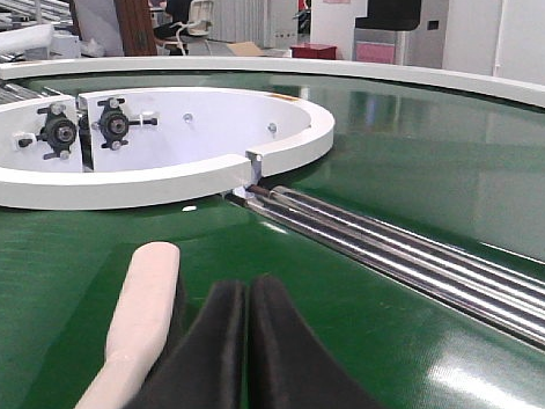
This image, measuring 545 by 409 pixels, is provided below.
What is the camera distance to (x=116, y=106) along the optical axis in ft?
3.772

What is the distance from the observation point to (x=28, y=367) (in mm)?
402

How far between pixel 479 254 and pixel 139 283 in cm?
34.6

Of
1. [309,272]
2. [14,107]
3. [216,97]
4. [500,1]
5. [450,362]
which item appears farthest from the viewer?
[500,1]

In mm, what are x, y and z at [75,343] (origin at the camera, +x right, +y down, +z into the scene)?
(-147, 104, 428)

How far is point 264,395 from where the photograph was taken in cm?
9.7

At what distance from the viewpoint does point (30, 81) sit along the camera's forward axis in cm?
150.1

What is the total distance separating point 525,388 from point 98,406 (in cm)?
27.3

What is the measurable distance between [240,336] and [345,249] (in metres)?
0.485

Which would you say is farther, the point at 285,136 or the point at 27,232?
the point at 285,136

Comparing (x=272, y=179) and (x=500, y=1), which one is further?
(x=500, y=1)

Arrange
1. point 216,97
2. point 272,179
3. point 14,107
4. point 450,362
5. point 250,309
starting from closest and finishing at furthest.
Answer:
1. point 250,309
2. point 450,362
3. point 272,179
4. point 14,107
5. point 216,97

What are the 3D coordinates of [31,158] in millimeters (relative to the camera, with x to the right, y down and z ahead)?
(-443, -85, 1037)

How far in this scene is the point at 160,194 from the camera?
66.3 centimetres

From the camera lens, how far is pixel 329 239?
605 millimetres

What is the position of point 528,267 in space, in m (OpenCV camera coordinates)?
(0.238, 0.058, 0.556)

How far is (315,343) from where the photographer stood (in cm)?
9.5

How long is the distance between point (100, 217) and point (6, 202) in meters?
0.116

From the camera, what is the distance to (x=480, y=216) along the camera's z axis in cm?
66.9

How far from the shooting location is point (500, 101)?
4.135 feet

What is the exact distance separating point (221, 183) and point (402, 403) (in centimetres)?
38.7

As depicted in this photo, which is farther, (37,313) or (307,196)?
(307,196)

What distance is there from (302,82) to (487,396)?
4.044ft
